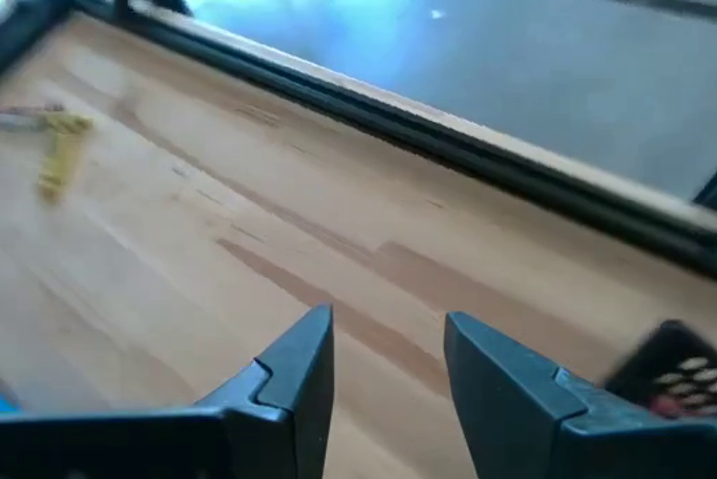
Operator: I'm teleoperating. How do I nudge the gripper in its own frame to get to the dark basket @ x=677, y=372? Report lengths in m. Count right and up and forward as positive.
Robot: (0.145, -0.076, 0.087)
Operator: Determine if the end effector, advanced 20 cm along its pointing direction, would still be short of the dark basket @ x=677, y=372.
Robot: no
